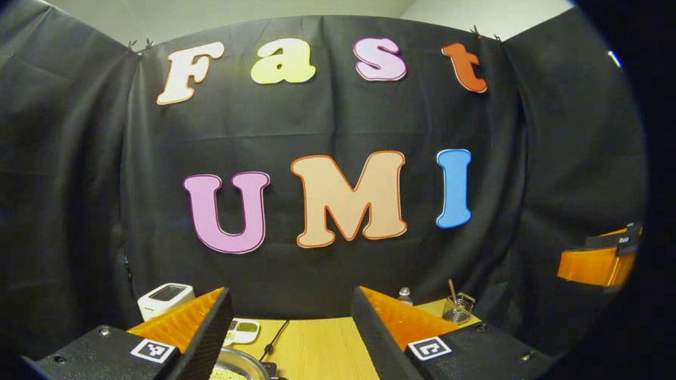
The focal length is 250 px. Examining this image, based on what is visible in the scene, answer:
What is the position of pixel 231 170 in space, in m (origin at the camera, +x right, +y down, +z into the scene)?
(-0.327, -0.070, 0.692)

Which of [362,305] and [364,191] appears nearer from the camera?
[362,305]

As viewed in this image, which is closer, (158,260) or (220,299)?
(220,299)

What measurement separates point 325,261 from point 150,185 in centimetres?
68.7

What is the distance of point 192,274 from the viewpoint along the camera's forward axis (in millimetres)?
678

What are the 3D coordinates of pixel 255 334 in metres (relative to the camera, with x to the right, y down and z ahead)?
(-0.225, 0.508, 0.585)

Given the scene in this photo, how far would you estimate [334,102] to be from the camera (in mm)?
718

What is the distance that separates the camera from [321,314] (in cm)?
71.2

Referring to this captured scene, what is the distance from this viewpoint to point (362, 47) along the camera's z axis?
728mm

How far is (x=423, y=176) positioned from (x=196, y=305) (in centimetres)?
73.0

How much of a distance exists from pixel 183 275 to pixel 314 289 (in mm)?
468

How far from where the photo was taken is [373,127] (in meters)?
0.723

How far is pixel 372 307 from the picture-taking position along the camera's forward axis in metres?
0.118

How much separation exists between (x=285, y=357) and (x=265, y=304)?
249 millimetres

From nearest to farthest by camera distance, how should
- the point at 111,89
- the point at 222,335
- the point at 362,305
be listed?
the point at 222,335 → the point at 362,305 → the point at 111,89

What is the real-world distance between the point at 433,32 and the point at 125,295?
1802 mm

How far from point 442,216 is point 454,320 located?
1.242 ft

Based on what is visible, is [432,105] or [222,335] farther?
[432,105]

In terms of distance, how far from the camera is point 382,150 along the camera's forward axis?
72.3cm

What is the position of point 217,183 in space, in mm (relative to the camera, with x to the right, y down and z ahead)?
(-377, -22, 689)

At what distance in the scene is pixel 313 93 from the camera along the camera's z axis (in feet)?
2.339

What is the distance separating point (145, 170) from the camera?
671 mm

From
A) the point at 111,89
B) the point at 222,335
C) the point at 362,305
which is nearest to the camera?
the point at 222,335
